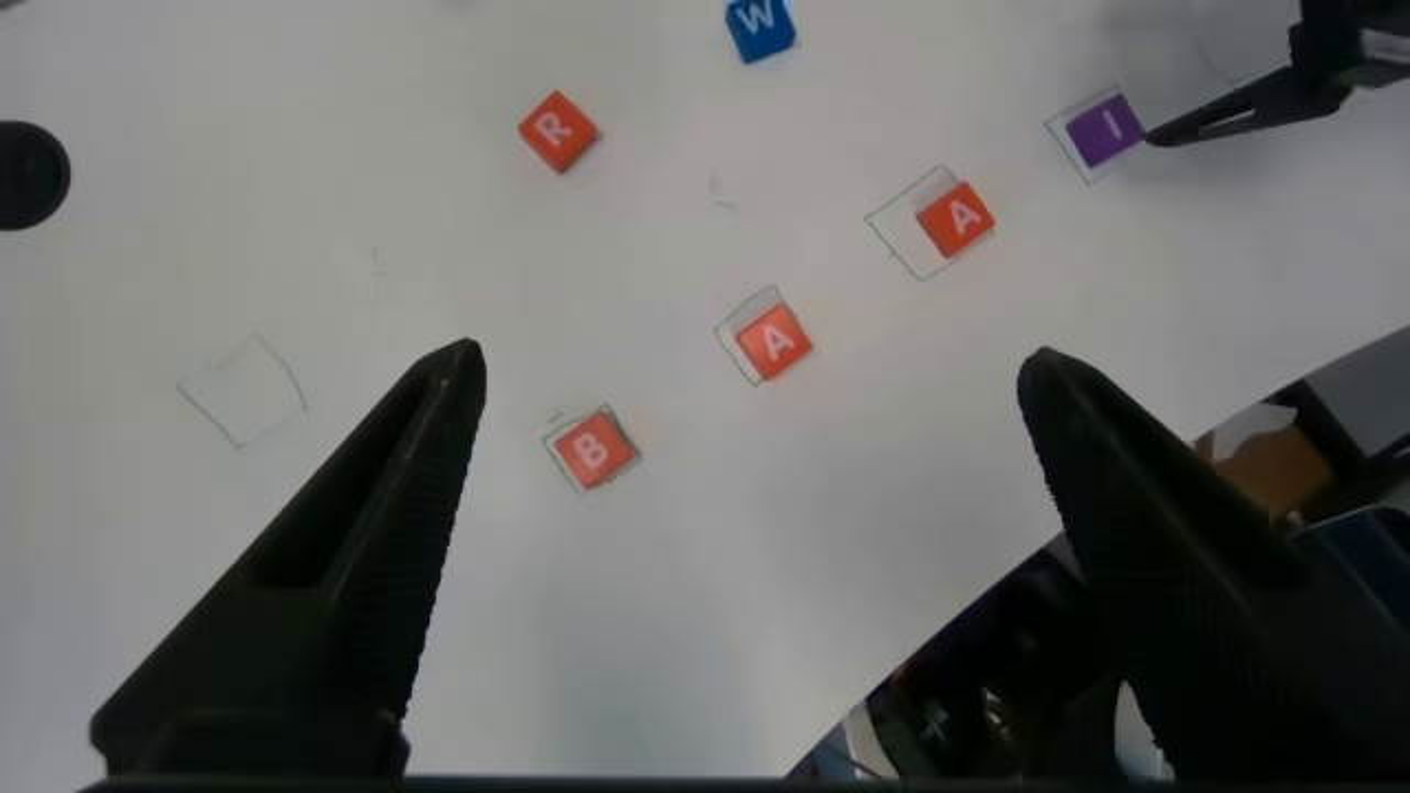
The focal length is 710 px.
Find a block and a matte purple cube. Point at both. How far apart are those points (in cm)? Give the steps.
Block: pixel (556, 131), depth ≈ 37.7 cm
Matte purple cube: pixel (1104, 131), depth ≈ 40.5 cm
Offset in the image plane ≈ 30.9 cm
Depth offset = 40.5 - 37.7 = 2.8 cm
Total distance = √(offset in the image plane² + depth offset²) = √(30.9² + 2.8²) = 31.0 cm
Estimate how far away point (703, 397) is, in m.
0.388
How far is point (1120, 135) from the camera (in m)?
0.405
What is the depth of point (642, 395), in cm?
38.6
